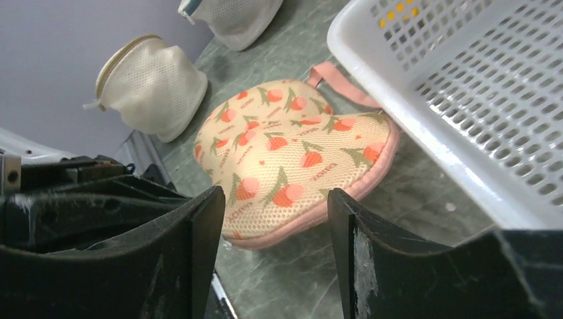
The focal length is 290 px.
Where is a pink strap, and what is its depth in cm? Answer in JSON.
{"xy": [325, 71], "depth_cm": 38.9}
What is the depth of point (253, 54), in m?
0.53
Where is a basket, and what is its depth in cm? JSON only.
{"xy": [454, 60], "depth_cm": 29.0}
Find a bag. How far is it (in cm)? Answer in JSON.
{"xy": [151, 84], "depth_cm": 48.0}
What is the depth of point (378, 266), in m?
0.07
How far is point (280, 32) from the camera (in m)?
0.51
